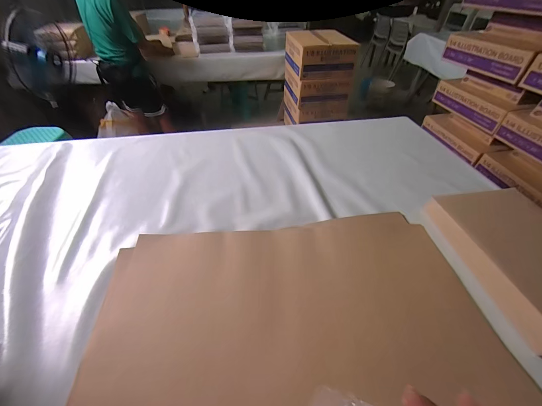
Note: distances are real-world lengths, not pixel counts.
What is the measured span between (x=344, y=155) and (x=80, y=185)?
35.31 inches

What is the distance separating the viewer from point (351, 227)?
0.639m

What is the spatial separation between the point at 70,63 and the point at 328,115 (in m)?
1.740

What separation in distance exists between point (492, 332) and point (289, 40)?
1.849 metres

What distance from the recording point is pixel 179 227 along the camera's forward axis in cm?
65.8

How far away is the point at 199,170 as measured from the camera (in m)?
0.840

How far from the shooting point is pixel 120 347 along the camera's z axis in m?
0.441

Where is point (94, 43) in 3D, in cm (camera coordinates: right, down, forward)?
(-110.4, -99.7, 150.1)

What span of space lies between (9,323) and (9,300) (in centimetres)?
6.2

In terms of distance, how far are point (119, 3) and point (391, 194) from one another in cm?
179.8

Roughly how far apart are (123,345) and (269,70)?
2.034 m

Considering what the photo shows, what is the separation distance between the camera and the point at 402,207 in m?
0.697

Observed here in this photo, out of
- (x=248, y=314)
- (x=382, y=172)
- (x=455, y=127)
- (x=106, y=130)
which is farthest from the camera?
(x=106, y=130)

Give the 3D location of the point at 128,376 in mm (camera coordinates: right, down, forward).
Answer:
(-243, 296, 410)

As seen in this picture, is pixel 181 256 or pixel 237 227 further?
pixel 237 227

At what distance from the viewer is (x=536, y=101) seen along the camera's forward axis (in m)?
1.090

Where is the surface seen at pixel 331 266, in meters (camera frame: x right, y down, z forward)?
(0.143, 0.149, 0.569)

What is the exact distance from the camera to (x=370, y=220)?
0.664 meters

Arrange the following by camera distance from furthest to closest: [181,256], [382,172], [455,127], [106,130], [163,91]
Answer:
[163,91]
[106,130]
[455,127]
[382,172]
[181,256]

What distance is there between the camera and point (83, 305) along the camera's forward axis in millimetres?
519

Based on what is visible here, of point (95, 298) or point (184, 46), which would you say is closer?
point (95, 298)

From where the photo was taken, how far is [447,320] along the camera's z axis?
473 mm

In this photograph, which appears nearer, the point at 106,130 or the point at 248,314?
the point at 248,314
